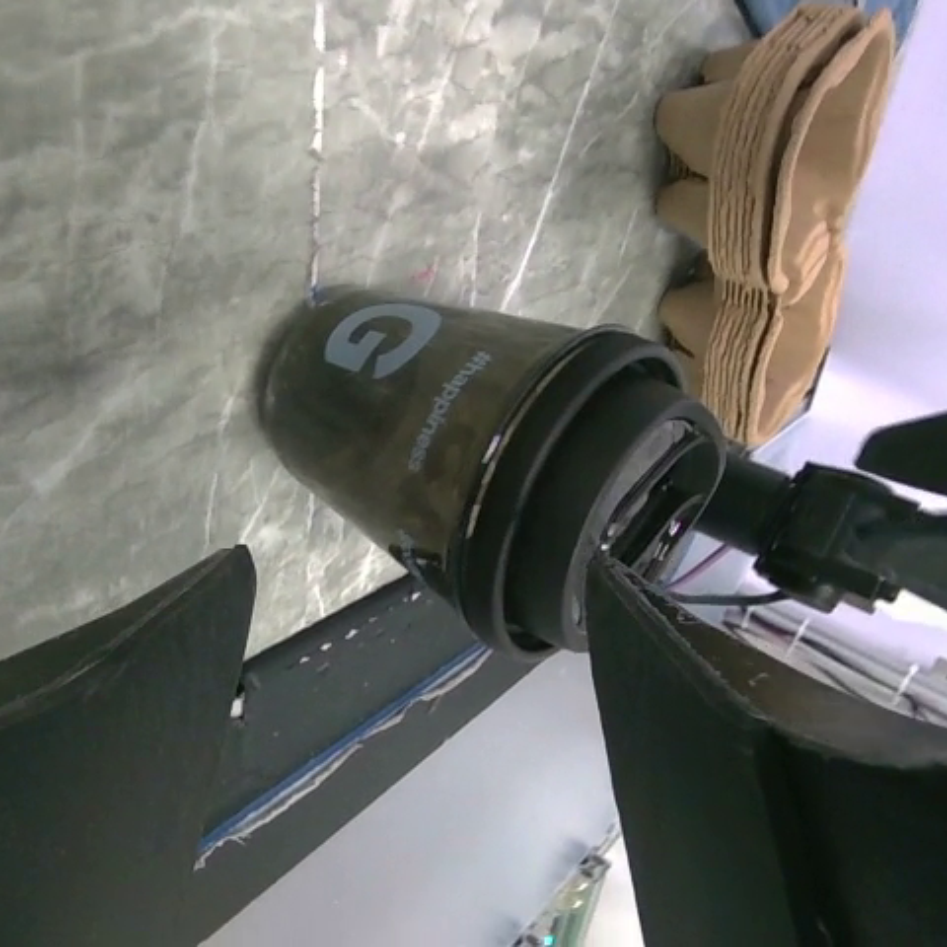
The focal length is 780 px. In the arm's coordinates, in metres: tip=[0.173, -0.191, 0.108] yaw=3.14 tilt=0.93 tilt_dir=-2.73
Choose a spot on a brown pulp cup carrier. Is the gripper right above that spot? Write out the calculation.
Brown pulp cup carrier: at (772, 139)
Spot straight below the gripper: (132, 415)
Error right in the picture: about 0.242 m
Error up in the picture: about 0.050 m
Picture right, in the arm's axes = (cos(yaw), sin(yaw)) = (cos(3.14), sin(3.14)) = (-1.000, 0.002)
Picture up, in the arm's axes = (-sin(yaw), cos(yaw)) = (-0.002, -1.000)
Move = error right * picture right + error up * picture up = 0.242 * (-1.000, 0.002) + 0.050 * (-0.002, -1.000) = (-0.242, -0.050) m
Goal = tip + move = (0.173, -0.191) + (-0.242, -0.050) = (-0.069, -0.241) m
Distance to move = sqrt((-0.242)^2 + (-0.050)^2) = 0.247 m
Lined up (within 0.02 m)? 0.247 >= 0.02, so no
